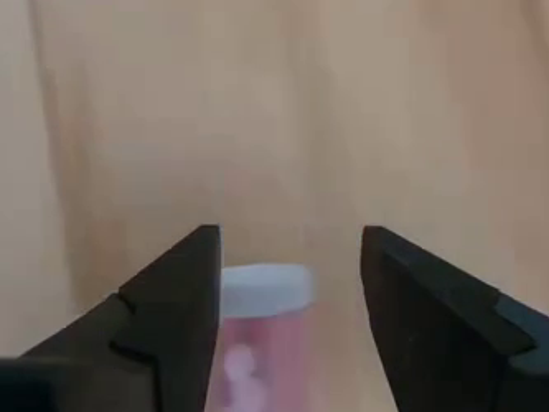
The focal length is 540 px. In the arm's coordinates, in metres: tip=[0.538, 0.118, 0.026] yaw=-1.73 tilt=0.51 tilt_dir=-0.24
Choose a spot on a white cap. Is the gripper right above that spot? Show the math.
White cap: pixel (267, 289)
Spot straight below the gripper: (287, 241)
Offset right in the picture ≈ -0.005 m
Offset up in the picture ≈ -0.011 m
Picture right, in the arm's axes = (cos(yaw), sin(yaw)) = (cos(-1.73), sin(-1.73)) = (-0.159, -0.987)
Picture up, in the arm's axes = (-sin(yaw), cos(yaw)) = (0.987, -0.159)
Move = offset right × picture right + offset up × picture up = -0.005 × (-0.159, -0.987) + (-0.011) × (0.987, -0.159) = (-0.010, 0.007) m
Target = tip + move = (0.538, 0.118) + (-0.010, 0.007) = (0.528, 0.125) m
Distance to move = √((-0.010)² + 0.007²) = 0.012 m
Lined up (within 0.02 m)? 0.012 < 0.02, so yes
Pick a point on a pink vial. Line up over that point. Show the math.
Pink vial: pixel (259, 379)
Spot straight below the gripper: (287, 241)
Offset right in the picture ≈ -0.007 m
Offset up in the picture ≈ -0.033 m
Picture right, in the arm's axes = (cos(yaw), sin(yaw)) = (cos(-1.73), sin(-1.73)) = (-0.159, -0.987)
Picture up, in the arm's axes = (-sin(yaw), cos(yaw)) = (0.987, -0.159)
Move = offset right × picture right + offset up × picture up = -0.007 × (-0.159, -0.987) + (-0.033) × (0.987, -0.159) = (-0.031, 0.012) m
Target = tip + move = (0.538, 0.118) + (-0.031, 0.012) = (0.507, 0.130) m
Distance to move = √((-0.031)² + 0.012²) = 0.033 m
Already lined up (within 0.02 m)? 0.033 ≥ 0.02, so no
